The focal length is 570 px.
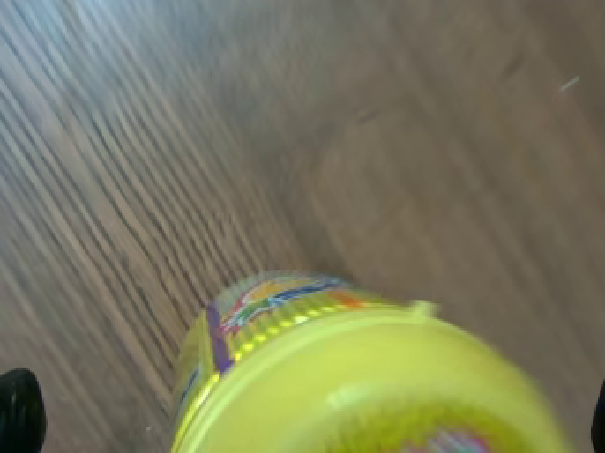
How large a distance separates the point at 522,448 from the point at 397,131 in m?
0.110

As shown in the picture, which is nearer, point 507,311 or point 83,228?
point 83,228

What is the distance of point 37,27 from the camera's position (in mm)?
146

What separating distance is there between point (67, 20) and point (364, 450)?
0.132 m

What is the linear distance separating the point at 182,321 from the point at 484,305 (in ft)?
0.290

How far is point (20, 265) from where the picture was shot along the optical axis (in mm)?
146

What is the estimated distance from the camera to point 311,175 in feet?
0.530

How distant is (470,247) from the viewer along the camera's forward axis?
0.563 ft

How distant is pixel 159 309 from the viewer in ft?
0.503

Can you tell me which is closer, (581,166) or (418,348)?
(418,348)

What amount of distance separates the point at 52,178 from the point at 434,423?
0.384 ft

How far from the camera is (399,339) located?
0.247 feet

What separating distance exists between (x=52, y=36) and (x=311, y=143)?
7.4 centimetres

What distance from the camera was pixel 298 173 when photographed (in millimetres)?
161

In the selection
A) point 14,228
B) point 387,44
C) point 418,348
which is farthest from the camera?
point 387,44

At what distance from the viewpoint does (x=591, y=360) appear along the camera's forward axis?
0.181 meters

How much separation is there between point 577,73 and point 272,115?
0.101 metres

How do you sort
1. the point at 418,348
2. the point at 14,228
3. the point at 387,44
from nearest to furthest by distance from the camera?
the point at 418,348
the point at 14,228
the point at 387,44

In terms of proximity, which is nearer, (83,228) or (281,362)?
(281,362)

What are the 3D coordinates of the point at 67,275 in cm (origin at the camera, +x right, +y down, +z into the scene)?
(-6.0, 1.2, 14.8)

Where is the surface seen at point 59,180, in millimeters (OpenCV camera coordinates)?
(-62, -12, 148)

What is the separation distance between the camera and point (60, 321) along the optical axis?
148 mm

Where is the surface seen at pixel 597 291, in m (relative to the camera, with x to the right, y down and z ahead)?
(0.094, 0.021, 0.181)
